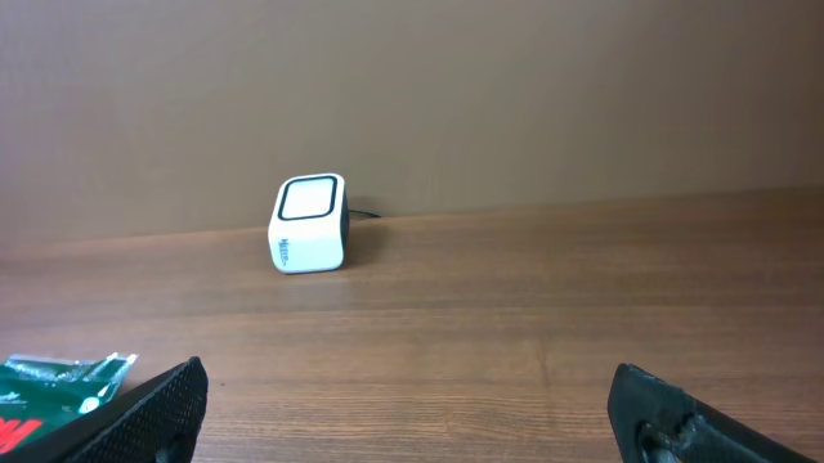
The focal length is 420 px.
(1) how far is the green packet in front of gripper along the direction its pointing
A rough figure will do. Tell me briefly.
Solution: Approx. 19 cm.
(2) Left or right of the claw is the green packet? Tell me briefly.
Solution: Left for the green packet.
(3) Seen from my wrist camera, is the green packet above or below my line, and how far? A rough figure will do. Tell me briefly.
Solution: It's 20 cm down.
